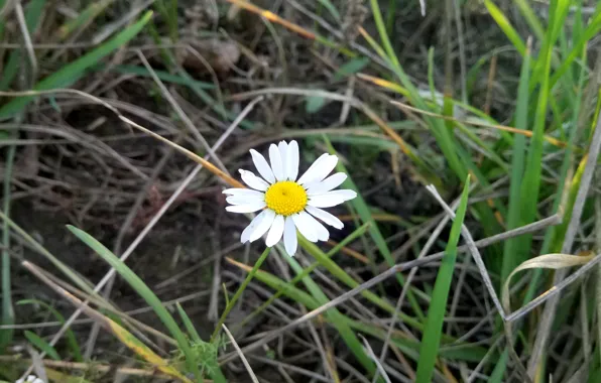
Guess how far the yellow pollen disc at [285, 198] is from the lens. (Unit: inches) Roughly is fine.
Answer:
7
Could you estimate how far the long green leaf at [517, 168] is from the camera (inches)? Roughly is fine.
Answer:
8
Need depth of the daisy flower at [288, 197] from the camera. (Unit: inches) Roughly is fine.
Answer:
7
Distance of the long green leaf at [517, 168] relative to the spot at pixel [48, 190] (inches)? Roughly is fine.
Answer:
5
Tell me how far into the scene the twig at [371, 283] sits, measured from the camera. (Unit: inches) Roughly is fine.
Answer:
7
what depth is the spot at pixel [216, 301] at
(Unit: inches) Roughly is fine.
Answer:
9
